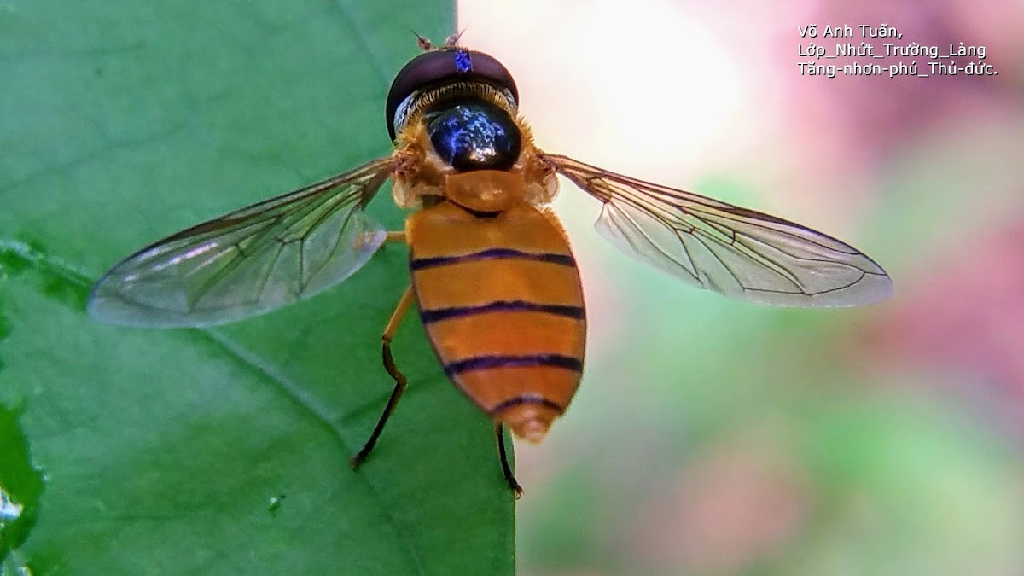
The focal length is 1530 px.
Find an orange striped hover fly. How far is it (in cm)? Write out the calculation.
Position in the image: (475, 247)
Edges: (125, 259), (887, 278)
Size in pixels = sqrt((887 - 125)**2 + (278 - 259)**2) = 762 px
Physical size ~ 1.8 cm
Depth = focal length * physical size / size in pixels = 1530 * 1.8 / 762 = 3.6 cm
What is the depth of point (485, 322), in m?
0.03
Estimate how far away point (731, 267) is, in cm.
3.8
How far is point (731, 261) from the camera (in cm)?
3.8
